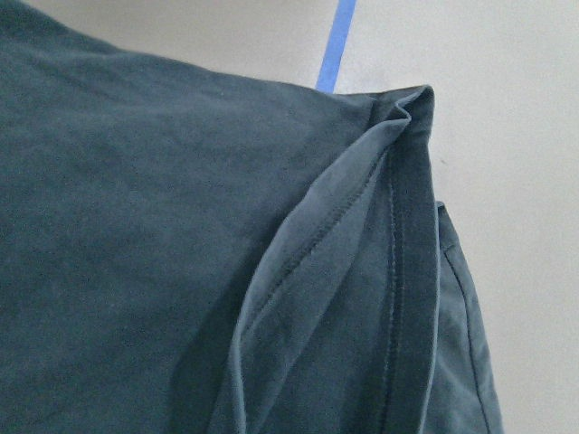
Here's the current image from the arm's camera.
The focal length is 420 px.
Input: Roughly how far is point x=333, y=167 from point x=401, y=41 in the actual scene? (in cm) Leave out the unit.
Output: 10.3
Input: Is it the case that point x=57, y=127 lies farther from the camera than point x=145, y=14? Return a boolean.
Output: false
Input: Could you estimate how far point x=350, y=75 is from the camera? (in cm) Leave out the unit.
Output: 22.7
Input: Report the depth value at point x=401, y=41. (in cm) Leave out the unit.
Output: 24.6
